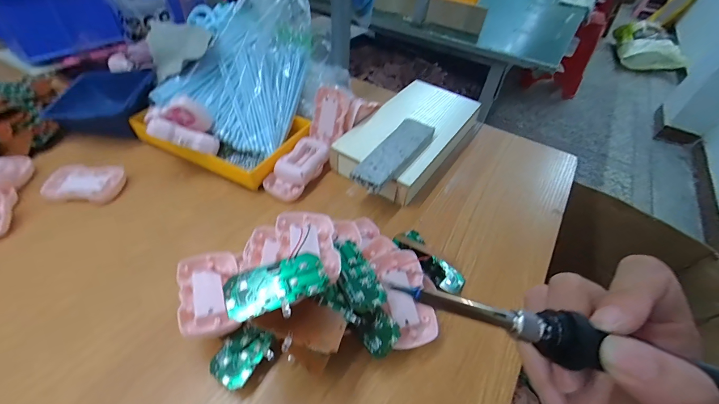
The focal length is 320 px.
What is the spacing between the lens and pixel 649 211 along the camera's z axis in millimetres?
1488

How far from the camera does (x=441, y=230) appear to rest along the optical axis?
16.49 inches

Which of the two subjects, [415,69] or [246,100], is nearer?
[246,100]

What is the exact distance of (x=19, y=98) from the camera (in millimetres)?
545

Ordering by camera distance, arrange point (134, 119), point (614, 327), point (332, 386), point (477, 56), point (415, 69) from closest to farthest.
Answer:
point (614, 327), point (332, 386), point (134, 119), point (477, 56), point (415, 69)

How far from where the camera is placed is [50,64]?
63.0 centimetres

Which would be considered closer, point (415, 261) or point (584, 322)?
point (584, 322)

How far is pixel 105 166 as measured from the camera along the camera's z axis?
1.487 ft

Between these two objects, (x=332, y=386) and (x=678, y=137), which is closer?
(x=332, y=386)

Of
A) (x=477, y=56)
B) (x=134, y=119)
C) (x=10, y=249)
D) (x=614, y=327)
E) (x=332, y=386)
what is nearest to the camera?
(x=614, y=327)

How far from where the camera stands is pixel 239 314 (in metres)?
0.218

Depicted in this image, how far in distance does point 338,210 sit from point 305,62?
0.280 metres

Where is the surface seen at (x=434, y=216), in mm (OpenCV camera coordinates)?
(104, 20, 434)

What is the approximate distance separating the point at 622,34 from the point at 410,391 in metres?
2.601

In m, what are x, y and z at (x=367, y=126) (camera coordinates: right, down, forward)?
(0.012, -0.119, 0.495)

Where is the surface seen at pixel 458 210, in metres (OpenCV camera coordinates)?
(0.137, 0.012, 0.440)

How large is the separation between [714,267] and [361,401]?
0.880m

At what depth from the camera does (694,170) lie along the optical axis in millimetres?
1443

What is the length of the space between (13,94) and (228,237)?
54.3cm

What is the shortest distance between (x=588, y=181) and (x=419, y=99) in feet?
5.218

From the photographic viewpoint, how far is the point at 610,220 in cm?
84.5

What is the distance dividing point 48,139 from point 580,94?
220.6 cm

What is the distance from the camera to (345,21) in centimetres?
51.6
